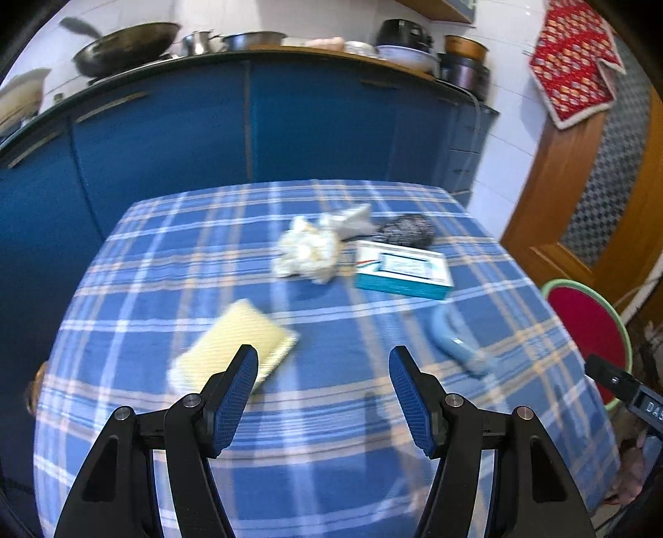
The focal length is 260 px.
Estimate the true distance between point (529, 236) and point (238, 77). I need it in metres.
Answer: Straight line: 1.382 m.
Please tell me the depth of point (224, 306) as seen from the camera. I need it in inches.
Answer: The depth is 8.0 in.
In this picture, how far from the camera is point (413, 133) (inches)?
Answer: Point (413, 133) sits about 28.9 in away.
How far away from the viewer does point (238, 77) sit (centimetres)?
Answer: The camera is 36.9 cm from point (238, 77).
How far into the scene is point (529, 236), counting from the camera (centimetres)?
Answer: 99.0 cm or so.
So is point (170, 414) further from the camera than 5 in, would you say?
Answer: no
